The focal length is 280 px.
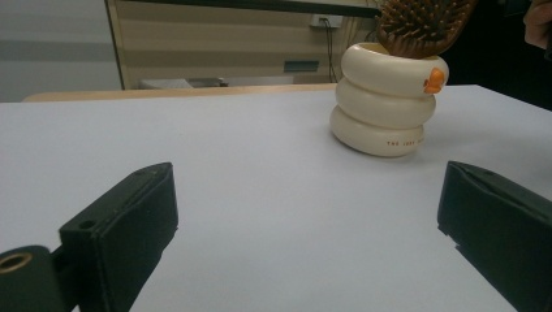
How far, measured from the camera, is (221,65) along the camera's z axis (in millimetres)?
1425

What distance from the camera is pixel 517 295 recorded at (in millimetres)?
68

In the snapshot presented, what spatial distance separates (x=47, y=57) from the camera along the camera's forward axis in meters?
1.098

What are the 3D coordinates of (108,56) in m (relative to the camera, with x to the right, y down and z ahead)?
(-0.709, -0.421, 1.184)

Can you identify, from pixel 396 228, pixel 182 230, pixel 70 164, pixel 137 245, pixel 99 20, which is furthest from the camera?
pixel 99 20

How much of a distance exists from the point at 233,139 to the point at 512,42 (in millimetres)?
968

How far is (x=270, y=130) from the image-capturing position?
0.325m

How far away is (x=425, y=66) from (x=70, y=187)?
0.996 feet

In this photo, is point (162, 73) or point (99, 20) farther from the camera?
point (162, 73)

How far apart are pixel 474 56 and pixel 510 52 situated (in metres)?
0.126

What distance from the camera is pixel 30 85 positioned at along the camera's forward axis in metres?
1.121

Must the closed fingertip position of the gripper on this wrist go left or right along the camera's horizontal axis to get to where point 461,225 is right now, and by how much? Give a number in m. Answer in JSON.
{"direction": "right", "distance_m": 0.045}

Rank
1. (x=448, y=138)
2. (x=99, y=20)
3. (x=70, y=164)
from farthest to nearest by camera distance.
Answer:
(x=99, y=20) > (x=448, y=138) > (x=70, y=164)

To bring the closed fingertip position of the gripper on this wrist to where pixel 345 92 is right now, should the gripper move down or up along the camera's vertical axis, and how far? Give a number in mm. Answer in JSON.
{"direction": "up", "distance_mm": 72}

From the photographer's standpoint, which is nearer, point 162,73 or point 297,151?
point 297,151

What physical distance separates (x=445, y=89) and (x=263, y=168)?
48.0 centimetres

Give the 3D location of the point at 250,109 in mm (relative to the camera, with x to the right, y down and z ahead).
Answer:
(-34, -61, 371)

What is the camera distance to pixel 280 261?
17.2 cm

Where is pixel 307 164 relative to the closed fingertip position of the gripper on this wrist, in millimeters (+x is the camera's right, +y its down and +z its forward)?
(20, 1, 157)

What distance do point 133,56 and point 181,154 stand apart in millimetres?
1208

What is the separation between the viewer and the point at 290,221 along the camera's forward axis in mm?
203

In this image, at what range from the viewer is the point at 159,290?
15.0 centimetres

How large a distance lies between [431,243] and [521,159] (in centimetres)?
22.2

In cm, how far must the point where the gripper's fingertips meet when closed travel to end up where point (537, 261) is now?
7.2

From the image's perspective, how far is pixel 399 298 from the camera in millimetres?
159

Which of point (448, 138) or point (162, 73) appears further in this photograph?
point (162, 73)

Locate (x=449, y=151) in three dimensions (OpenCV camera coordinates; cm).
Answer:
(19.9, -0.5, 32.3)
